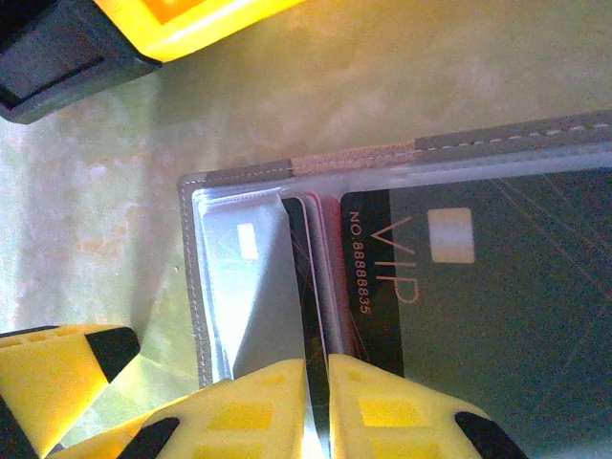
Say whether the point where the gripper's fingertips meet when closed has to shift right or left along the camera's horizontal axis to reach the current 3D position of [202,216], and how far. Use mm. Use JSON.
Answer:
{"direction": "left", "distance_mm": 41}

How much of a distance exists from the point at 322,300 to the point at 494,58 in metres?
0.07

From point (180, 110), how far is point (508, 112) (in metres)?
0.12

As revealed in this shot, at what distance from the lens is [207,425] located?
64mm

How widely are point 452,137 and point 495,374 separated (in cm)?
5.8

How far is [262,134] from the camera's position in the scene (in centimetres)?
13.0

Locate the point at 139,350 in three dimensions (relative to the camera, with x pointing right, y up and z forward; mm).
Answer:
(-87, -62, 190)

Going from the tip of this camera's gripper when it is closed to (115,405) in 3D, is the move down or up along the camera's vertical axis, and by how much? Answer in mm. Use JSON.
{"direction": "down", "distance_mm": 64}

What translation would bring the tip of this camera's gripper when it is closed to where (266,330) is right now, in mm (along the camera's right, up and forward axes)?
(-15, 4, 27)

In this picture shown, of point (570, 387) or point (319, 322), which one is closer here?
point (570, 387)

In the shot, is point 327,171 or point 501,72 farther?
point 327,171

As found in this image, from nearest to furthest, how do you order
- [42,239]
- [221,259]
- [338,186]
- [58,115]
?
[338,186] → [221,259] → [58,115] → [42,239]

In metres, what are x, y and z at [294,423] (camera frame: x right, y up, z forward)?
(-0.003, -0.034, 0.065)

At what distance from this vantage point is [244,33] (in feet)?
0.43

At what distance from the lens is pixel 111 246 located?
197 millimetres

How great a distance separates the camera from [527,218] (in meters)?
0.08

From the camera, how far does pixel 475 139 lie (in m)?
0.09

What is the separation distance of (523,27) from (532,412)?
8.7cm

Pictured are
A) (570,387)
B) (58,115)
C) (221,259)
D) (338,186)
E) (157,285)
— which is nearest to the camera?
(570,387)

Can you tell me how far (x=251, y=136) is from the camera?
5.22 inches

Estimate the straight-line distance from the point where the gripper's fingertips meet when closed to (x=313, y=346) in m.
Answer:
0.01

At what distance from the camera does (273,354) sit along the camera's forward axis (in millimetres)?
119

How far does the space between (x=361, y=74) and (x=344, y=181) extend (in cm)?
3.2

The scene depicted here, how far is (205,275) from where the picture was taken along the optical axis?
0.15 meters

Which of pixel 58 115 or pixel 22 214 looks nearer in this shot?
pixel 58 115

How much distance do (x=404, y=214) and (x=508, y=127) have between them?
3.1 centimetres

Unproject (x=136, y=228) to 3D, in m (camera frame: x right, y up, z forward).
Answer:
(-0.084, 0.001, 0.181)
